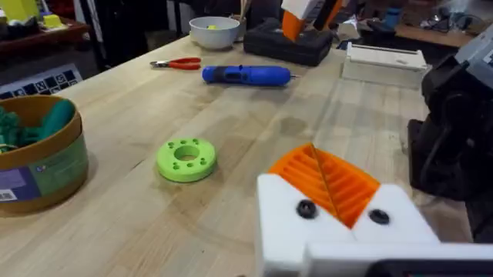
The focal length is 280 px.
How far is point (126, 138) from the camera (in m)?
0.482
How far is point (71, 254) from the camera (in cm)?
30.6
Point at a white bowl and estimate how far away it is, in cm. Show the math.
Location: (214, 38)
Endpoints: (191, 33), (237, 33)
Apparent span = 237 − 191 = 46 px
Physical span ≈ 13.7 cm
Depth = focal length × physical span / apparent span = 280 × 13.7 / 46 = 83.4 cm
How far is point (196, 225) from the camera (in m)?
0.343
